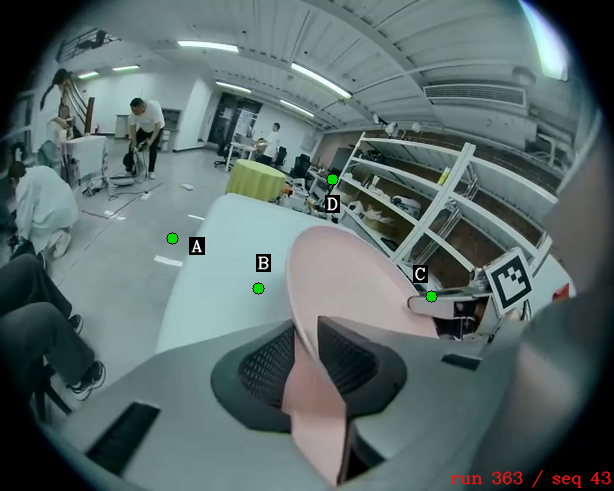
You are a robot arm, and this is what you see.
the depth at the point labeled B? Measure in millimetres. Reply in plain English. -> Measured from the camera, the point labeled B is 237 millimeters away.
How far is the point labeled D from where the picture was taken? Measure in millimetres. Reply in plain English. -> In this image, the depth of the point labeled D is roughly 4021 millimeters.
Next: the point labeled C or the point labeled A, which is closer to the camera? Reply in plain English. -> Checking the point labeled C against the point labeled A, the one with less depth is the point labeled C.
